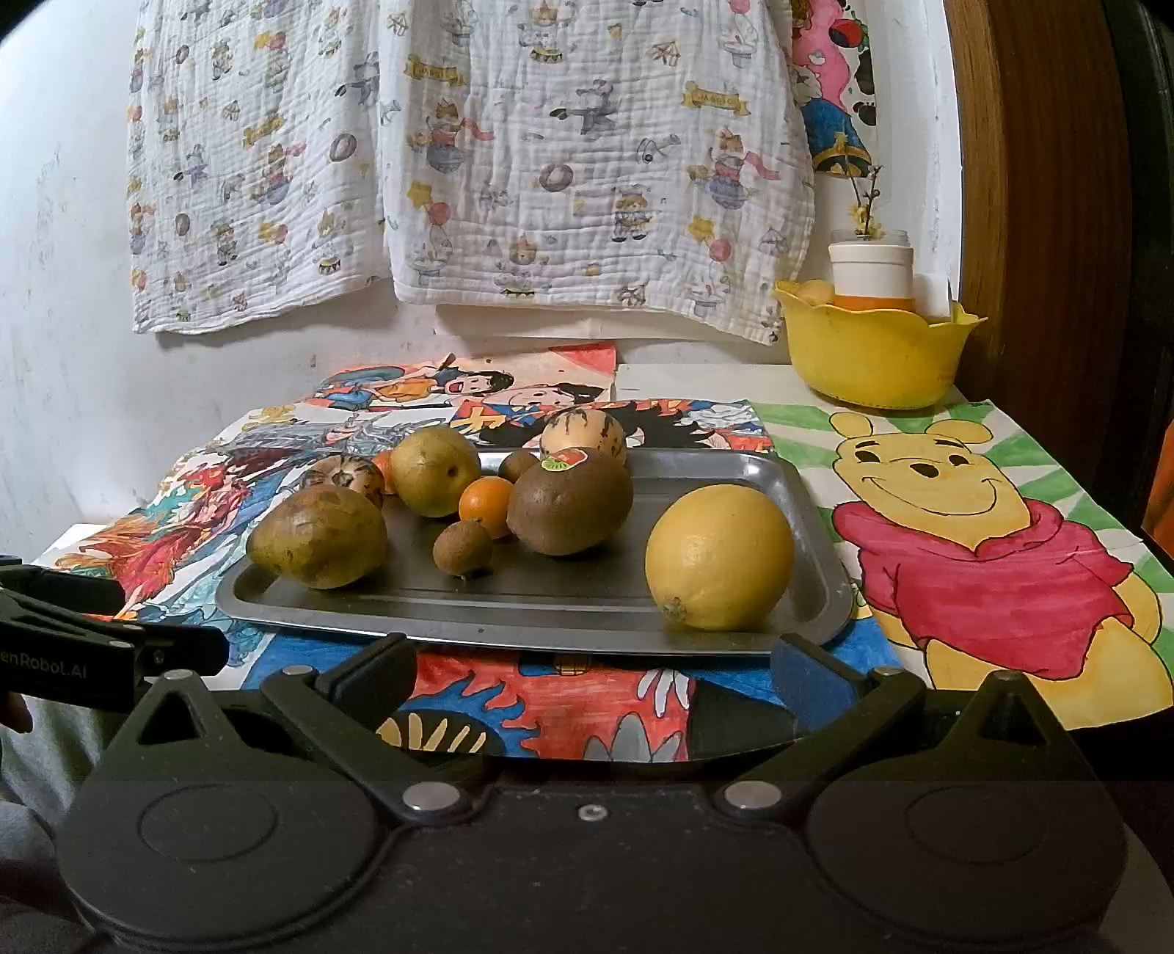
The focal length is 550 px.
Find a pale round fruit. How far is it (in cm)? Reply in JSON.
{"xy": [719, 558], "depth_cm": 18.6}
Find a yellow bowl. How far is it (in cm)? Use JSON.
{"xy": [886, 359], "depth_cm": 40.3}
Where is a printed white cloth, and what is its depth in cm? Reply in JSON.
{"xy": [552, 153], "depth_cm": 49.9}
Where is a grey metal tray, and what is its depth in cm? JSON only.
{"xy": [588, 601], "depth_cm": 24.3}
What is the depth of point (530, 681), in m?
0.202
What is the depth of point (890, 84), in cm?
42.0
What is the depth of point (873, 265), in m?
0.404
